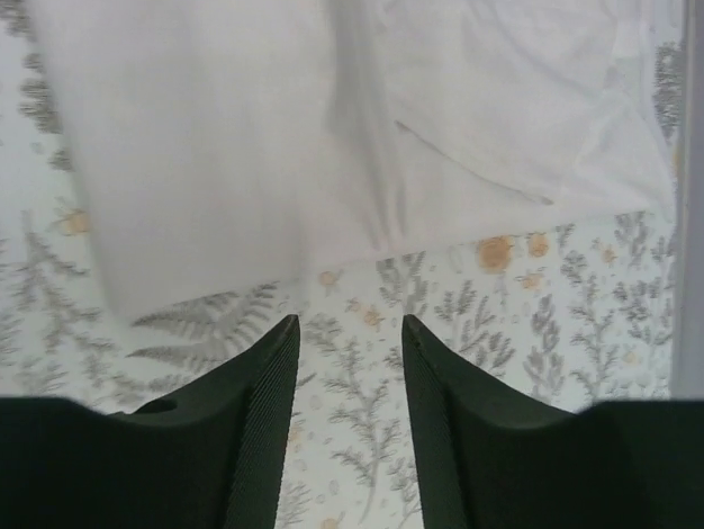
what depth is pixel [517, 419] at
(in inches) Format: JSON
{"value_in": 2.6}
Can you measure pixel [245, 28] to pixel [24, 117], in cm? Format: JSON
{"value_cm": 12.1}
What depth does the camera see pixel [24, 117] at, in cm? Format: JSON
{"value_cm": 21.8}
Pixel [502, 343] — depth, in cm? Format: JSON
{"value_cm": 32.9}
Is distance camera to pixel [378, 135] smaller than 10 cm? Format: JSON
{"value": false}
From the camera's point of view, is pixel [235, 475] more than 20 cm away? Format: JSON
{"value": false}
